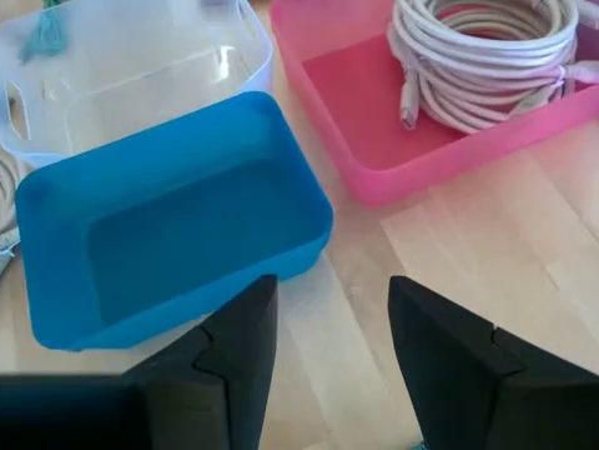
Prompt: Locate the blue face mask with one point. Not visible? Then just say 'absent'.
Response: absent

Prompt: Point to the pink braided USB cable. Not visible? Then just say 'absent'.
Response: absent

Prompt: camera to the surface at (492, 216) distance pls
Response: Around 312mm.

